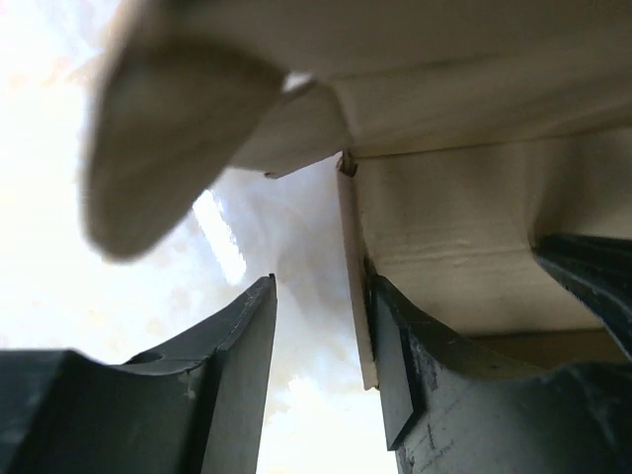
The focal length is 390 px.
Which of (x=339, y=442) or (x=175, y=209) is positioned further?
(x=339, y=442)

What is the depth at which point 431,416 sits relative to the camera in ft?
0.227

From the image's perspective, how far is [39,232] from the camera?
0.161 metres

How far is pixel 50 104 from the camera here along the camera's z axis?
141 millimetres

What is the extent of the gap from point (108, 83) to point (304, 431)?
172 millimetres

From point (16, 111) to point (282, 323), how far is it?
13.1 cm

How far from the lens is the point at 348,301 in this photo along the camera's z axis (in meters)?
0.160

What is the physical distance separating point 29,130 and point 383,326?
0.492ft

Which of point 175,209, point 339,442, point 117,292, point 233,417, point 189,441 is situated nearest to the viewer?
point 189,441

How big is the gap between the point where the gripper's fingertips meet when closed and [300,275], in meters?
0.013

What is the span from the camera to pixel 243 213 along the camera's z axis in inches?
5.91

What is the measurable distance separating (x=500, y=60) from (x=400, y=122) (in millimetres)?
35

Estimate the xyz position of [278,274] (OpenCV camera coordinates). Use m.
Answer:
(-0.017, 0.015, 0.158)

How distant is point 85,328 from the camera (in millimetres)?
178

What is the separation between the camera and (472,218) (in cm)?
14.8

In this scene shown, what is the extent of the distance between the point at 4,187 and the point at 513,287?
21.0cm

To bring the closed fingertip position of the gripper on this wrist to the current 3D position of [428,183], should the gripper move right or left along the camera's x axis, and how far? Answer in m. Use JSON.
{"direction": "right", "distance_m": 0.040}

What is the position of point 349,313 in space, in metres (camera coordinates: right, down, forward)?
(0.012, 0.032, 0.162)

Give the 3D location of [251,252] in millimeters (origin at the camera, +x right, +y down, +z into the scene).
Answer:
(-28, 6, 156)

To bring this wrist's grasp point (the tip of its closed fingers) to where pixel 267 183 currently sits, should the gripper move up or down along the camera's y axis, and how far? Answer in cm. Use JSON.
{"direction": "up", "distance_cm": 4.0}

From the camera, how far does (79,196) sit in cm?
15.3

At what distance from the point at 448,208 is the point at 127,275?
13.6cm

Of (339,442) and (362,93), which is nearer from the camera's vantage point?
(362,93)

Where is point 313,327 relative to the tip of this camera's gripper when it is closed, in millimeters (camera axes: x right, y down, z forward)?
(-4, 19, 17)

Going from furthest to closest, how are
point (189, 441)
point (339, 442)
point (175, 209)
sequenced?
point (339, 442), point (175, 209), point (189, 441)

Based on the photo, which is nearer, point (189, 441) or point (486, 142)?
point (189, 441)

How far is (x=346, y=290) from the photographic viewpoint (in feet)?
0.519
